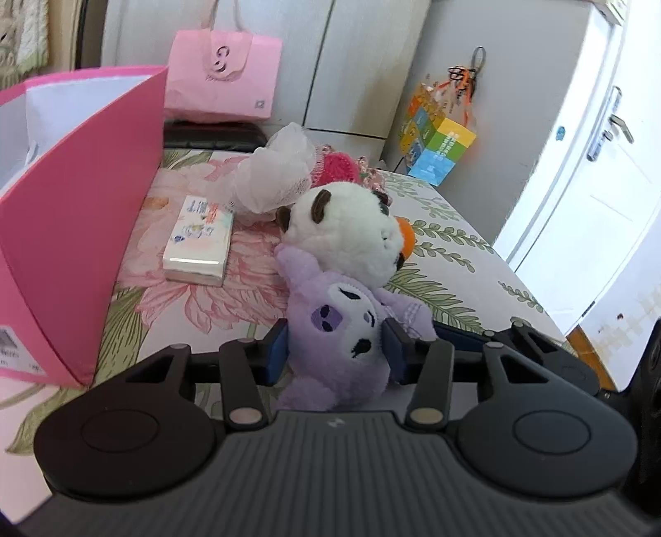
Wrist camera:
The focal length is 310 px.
The distance from the camera to pixel x=498, y=250 is 70.6 cm.
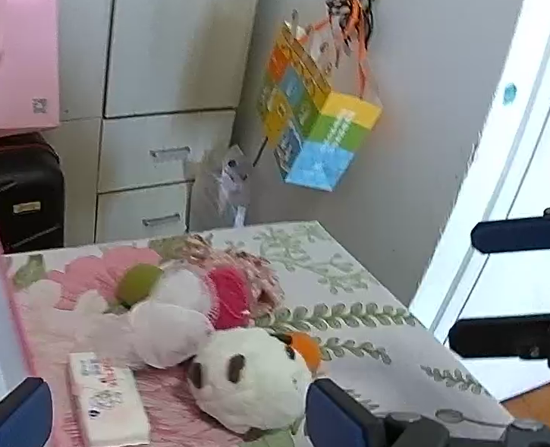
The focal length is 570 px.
The distance from the camera to pixel x=65, y=96 is 108.6 cm.
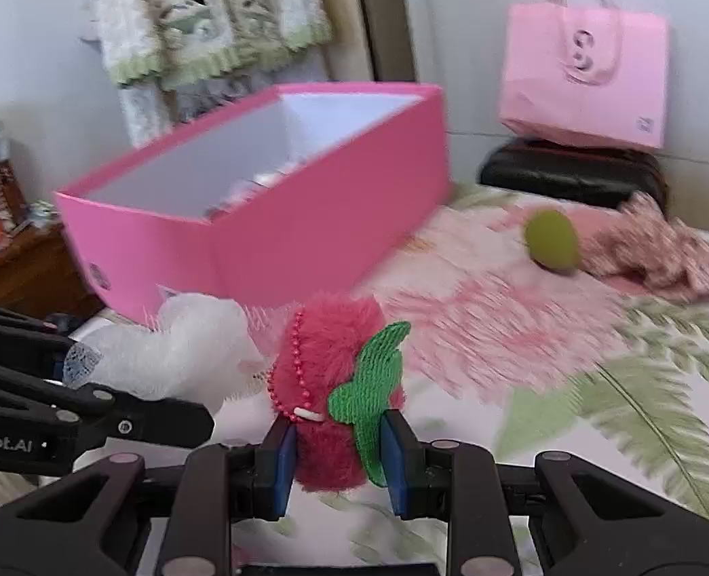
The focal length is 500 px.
The distance from the camera to pixel x=58, y=311 is 117.9 cm.
